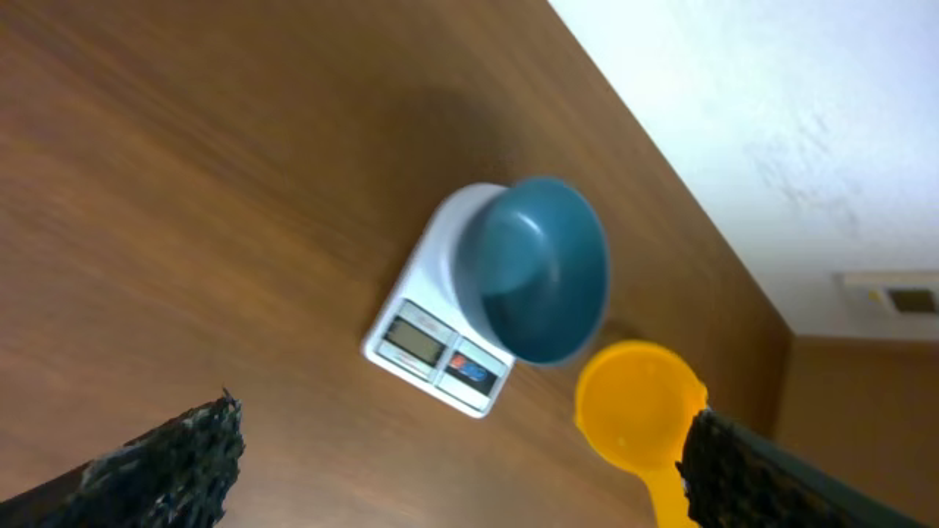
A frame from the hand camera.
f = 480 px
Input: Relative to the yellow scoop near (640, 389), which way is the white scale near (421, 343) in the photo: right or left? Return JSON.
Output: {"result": "left"}
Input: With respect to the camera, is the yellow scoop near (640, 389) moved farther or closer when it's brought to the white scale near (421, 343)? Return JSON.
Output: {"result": "farther"}
